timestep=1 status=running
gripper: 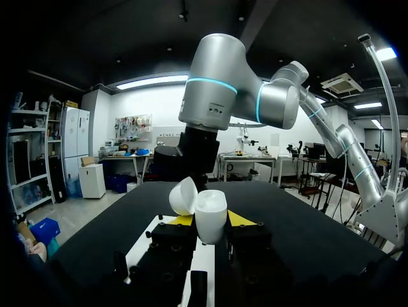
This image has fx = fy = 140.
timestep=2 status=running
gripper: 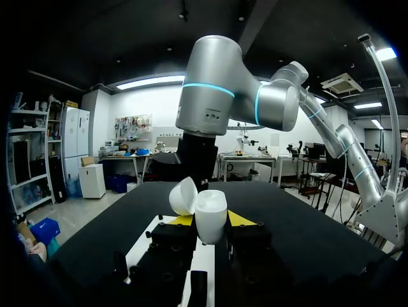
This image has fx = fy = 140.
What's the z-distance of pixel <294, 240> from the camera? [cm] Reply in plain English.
Roughly 22cm from the viewpoint.

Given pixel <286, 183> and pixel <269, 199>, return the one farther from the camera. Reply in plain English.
Pixel <286, 183> is more distant.

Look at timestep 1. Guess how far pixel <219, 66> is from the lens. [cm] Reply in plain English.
Around 18cm.

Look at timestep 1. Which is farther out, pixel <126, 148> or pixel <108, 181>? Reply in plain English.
Pixel <126, 148> is further.

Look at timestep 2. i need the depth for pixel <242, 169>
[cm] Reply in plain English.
Estimated at 323cm.

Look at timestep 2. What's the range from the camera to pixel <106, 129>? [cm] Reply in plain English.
It's 275cm away.

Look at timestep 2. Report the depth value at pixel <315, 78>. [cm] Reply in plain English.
Close to 251cm.

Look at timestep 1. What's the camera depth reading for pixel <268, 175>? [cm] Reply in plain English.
Approximately 307cm.

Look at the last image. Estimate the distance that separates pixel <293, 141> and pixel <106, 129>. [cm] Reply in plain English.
That's roughly 515cm.

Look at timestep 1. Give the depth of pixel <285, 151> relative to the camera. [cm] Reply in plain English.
The camera is 319cm from pixel <285, 151>.

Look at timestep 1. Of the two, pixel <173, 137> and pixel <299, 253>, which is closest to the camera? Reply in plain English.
Should be pixel <299, 253>.

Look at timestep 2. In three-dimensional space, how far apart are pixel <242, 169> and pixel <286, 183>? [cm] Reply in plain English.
About 137cm, straight-line.

